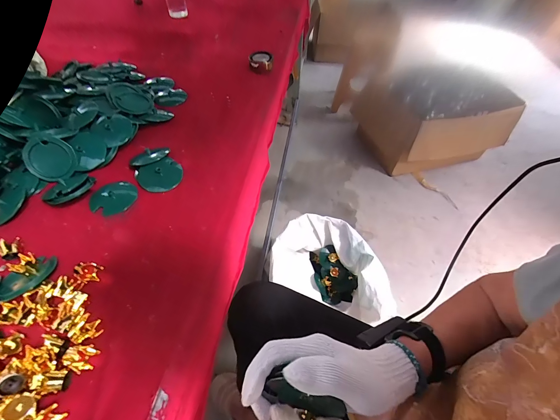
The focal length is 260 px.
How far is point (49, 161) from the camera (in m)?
0.461
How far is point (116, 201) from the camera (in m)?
0.452
